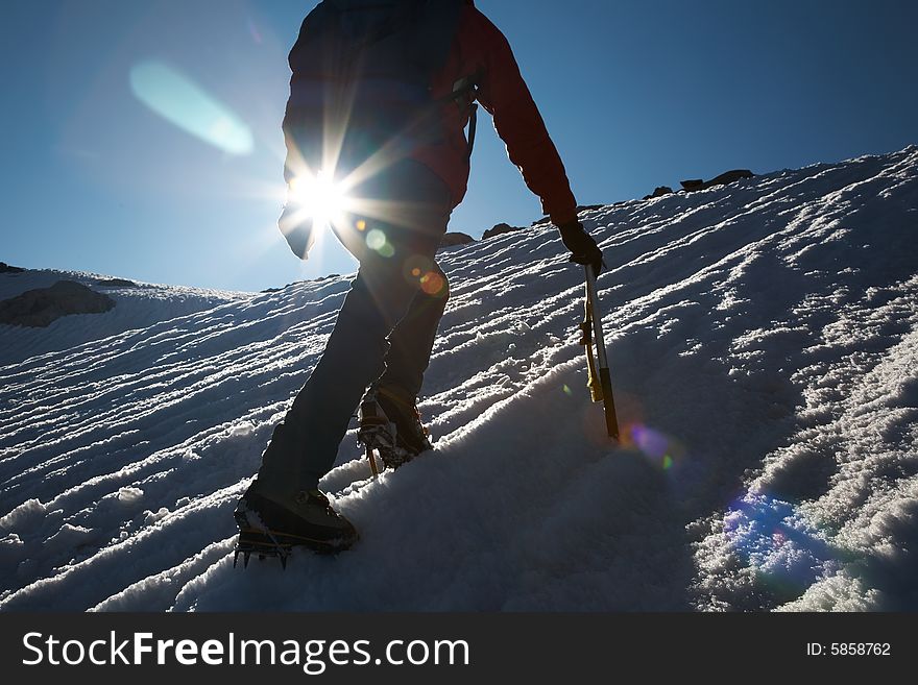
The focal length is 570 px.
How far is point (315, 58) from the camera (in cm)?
135.3
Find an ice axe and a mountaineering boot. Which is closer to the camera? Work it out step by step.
Ice axe: pixel (601, 358), depth ~ 160.2 cm
Mountaineering boot: pixel (290, 526), depth ~ 120.3 cm
Compare the depths: 120.3 < 160.2
Answer: mountaineering boot
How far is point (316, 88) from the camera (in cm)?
135.2
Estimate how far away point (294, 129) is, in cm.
137.1
